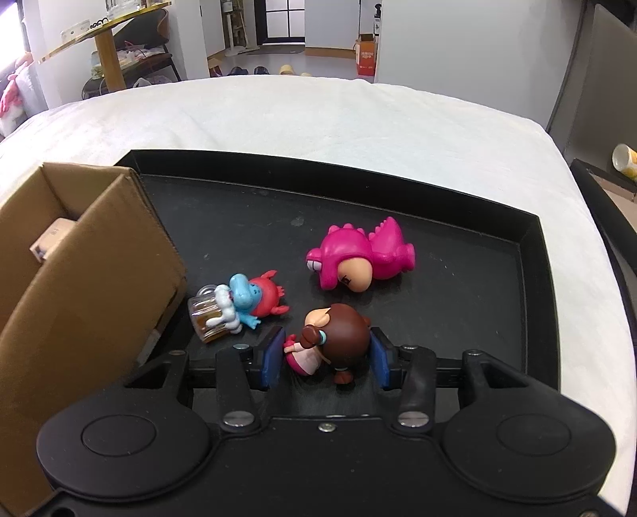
1. I'd like to know which is nearer the camera: the spot at pixel [258, 453] or the spot at pixel [365, 149]. Tell me briefly.
I'd say the spot at pixel [258, 453].
2. Depth reading at the spot at pixel [146, 41], in centimetres? Tell me briefly.
Estimated at 105.1 centimetres.
3. the depth at the spot at pixel [218, 174], in centimetres? Tell me briefly.
That's 25.9 centimetres.
4. Check whether the distance from the camera to the spot at pixel [142, 239] is below 8.4 centimetres. True or false?
false
